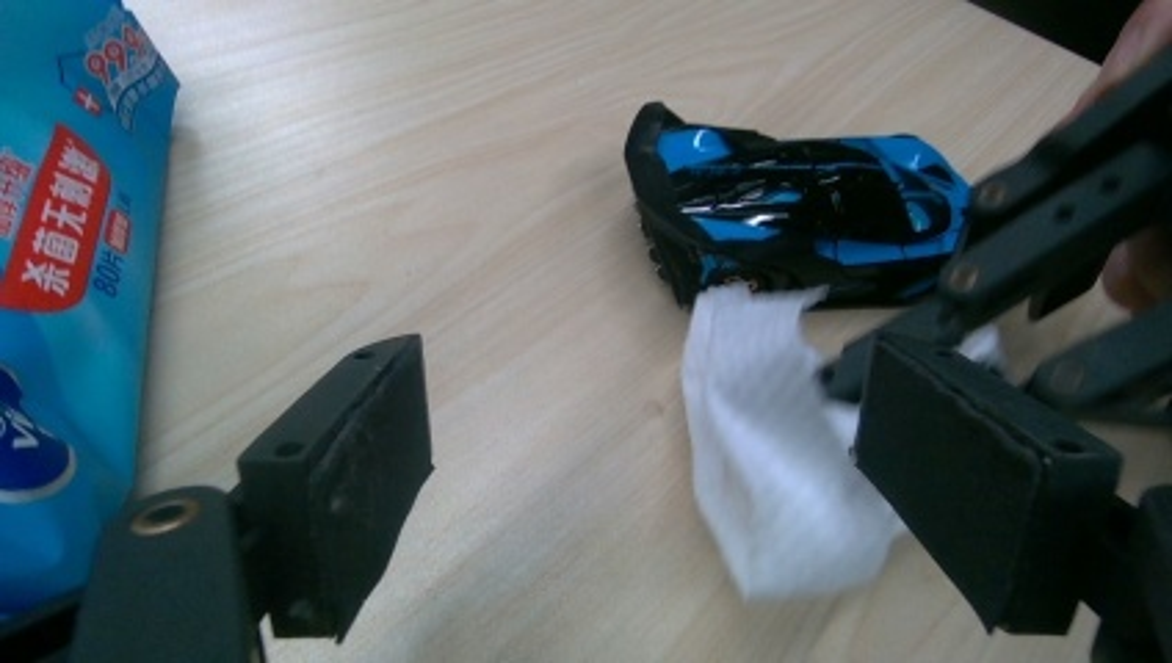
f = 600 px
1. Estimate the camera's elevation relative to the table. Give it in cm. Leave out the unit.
14.7
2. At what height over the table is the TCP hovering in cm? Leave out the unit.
5.3
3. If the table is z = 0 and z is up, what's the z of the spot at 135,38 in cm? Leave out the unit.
3.2
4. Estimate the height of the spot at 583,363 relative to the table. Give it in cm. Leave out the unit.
0.0
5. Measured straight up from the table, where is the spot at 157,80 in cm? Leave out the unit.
1.9
